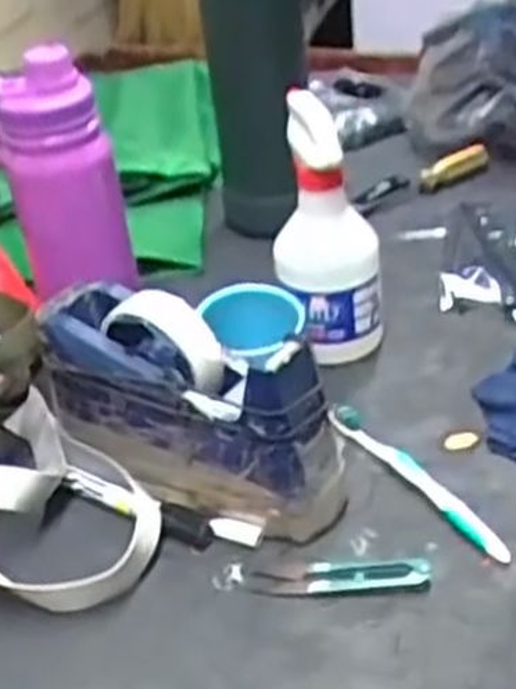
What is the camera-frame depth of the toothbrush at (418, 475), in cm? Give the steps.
Edge pixels: (332, 409), (511, 558)
True span across the line of sight ≈ 14.9 cm
Span in pixels = √((511 - 332)² + (558 - 409)²) = 233 px
Focal length ≈ 1000 px
Distance = focal length · true span / span in pixels = 1000 · 14.9 / 233 = 63.9 cm
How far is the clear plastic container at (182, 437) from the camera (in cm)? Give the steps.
Edge pixels: (45, 364), (345, 463)
True span across the line of sight ≈ 20.1 cm
Span in pixels = √((345 - 45)² + (463 - 364)²) = 316 px
Distance = focal length · true span / span in pixels = 1000 · 20.1 / 316 = 63.6 cm
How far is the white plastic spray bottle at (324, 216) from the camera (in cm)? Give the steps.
Edge pixels: (310, 90), (324, 365)
True span across the line of sight ≈ 20.3 cm
Span in pixels = √((324 - 310)² + (365 - 90)²) = 275 px
Distance = focal length · true span / span in pixels = 1000 · 20.3 / 275 = 73.8 cm
